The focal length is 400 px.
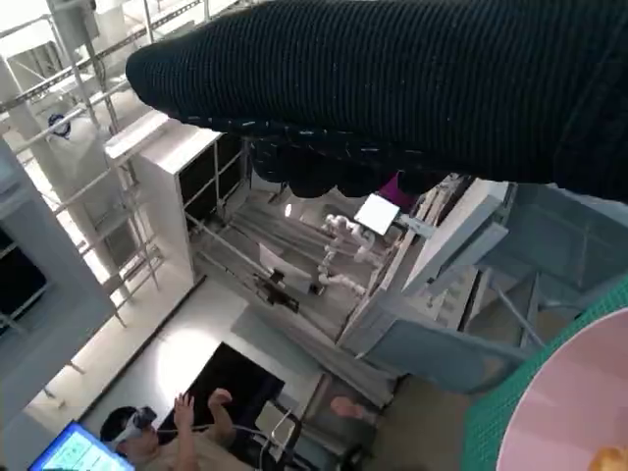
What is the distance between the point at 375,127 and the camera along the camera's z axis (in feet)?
0.230

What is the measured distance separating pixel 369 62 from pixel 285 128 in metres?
0.020

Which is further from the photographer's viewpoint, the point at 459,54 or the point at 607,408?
the point at 607,408

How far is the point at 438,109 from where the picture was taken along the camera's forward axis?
6.5 cm

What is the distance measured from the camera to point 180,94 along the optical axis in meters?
0.081

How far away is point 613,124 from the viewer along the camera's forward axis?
55 millimetres

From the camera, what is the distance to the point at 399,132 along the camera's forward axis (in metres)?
0.069

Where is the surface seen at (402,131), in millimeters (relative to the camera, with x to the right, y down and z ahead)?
(16, -18, 69)

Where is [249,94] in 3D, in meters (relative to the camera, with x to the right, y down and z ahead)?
(-0.012, -0.027, 0.075)

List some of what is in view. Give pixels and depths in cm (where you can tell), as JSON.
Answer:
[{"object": "glove", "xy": [413, 88], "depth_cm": 6.5}, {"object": "person", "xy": [186, 444]}]

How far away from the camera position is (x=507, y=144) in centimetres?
6.4

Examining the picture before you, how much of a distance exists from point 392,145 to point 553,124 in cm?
2.5

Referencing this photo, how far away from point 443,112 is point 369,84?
0.043ft

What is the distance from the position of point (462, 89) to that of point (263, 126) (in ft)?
0.124

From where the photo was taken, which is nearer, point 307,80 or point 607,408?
point 307,80

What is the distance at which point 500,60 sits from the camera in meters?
0.060

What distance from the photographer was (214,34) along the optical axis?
0.076 metres
